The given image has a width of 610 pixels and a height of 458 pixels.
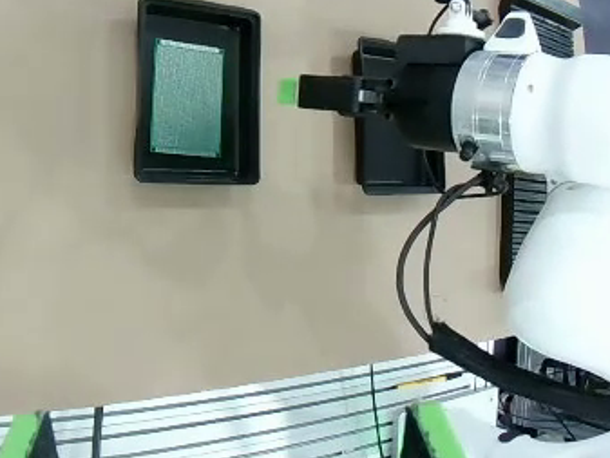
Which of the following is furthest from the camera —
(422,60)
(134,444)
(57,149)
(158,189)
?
(134,444)

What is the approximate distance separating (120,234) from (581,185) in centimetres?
42.8

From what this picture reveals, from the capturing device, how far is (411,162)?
84.6 cm

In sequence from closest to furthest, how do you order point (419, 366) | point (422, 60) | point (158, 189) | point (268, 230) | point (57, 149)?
point (422, 60)
point (57, 149)
point (158, 189)
point (268, 230)
point (419, 366)

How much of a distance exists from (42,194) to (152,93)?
0.15 metres

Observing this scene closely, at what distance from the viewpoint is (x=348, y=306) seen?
2.606 feet

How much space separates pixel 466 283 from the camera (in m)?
0.91

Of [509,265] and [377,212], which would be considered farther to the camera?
[509,265]

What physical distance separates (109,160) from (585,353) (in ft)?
1.52

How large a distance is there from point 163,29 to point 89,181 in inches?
7.03

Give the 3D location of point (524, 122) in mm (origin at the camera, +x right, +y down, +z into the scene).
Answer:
(149, -71, 423)

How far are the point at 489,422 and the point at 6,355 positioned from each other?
2.805 ft

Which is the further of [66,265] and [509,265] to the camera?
[509,265]

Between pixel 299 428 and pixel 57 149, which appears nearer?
pixel 57 149

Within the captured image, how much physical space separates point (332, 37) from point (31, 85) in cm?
36.7

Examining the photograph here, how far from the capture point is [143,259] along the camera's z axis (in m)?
0.64

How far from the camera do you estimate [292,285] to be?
29.39 inches

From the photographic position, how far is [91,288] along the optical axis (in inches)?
24.12

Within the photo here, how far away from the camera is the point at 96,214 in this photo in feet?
2.02

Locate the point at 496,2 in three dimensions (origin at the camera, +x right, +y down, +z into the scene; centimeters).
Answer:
(30.5, -34.8, 94.9)

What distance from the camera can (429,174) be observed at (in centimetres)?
84.2

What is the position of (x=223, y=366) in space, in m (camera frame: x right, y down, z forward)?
(-0.087, 0.151, 0.698)

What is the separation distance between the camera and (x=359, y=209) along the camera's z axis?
79.8 centimetres
